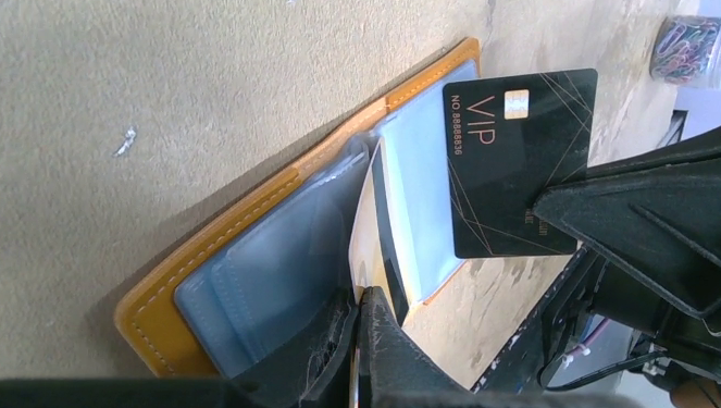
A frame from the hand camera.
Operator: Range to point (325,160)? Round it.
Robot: 14 centimeters
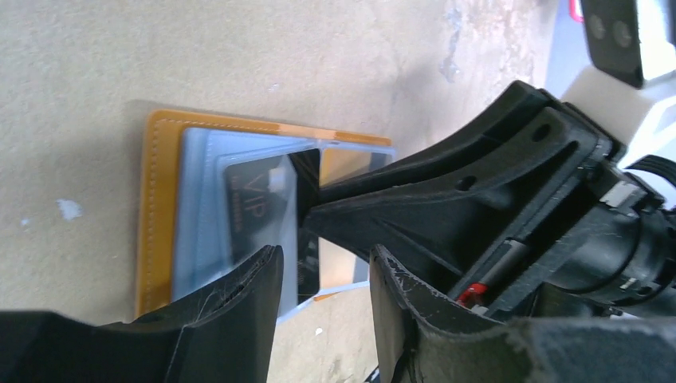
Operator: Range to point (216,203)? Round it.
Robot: 14 centimeters
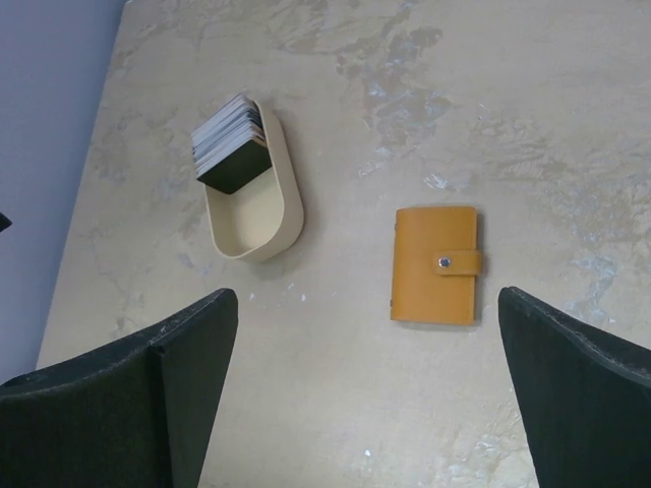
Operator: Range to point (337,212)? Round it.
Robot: 47 centimeters
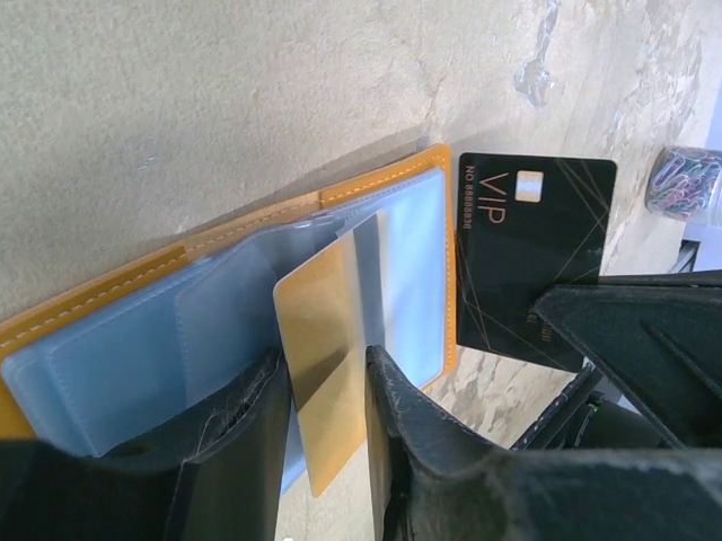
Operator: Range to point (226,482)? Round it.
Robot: 7 centimeters
